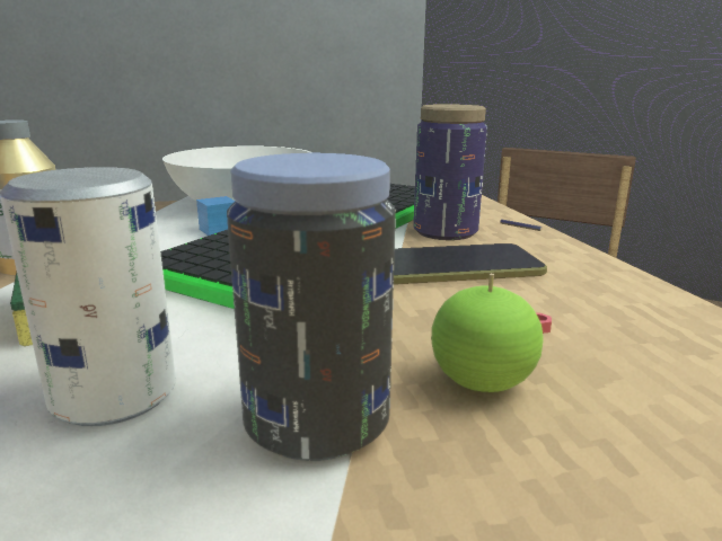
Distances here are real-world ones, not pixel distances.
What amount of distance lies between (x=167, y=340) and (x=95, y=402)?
0.151 feet

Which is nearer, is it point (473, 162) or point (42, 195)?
point (42, 195)

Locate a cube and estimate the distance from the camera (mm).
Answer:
[213,214], 597 mm

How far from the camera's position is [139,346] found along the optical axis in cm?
27.9

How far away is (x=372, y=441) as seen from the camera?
27.6 centimetres

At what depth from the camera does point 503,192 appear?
6.404 feet

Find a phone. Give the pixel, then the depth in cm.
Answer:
(464,263), 50.1 cm

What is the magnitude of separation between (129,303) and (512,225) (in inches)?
19.27

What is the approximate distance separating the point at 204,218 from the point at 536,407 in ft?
1.379

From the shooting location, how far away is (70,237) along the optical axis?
0.808 feet

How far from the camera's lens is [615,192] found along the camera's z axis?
1.790m

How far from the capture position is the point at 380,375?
0.257 meters

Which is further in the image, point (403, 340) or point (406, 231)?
point (406, 231)

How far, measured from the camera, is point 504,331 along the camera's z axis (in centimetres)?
29.0

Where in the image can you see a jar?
[449,170]

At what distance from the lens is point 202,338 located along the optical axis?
1.234ft

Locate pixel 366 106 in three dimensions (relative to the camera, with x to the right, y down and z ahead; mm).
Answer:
(9, -305, 1036)

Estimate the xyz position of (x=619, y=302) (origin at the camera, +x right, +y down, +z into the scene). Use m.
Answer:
(0.206, 0.026, 0.443)

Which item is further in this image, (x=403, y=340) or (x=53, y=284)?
(x=403, y=340)

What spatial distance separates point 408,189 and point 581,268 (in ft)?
0.980
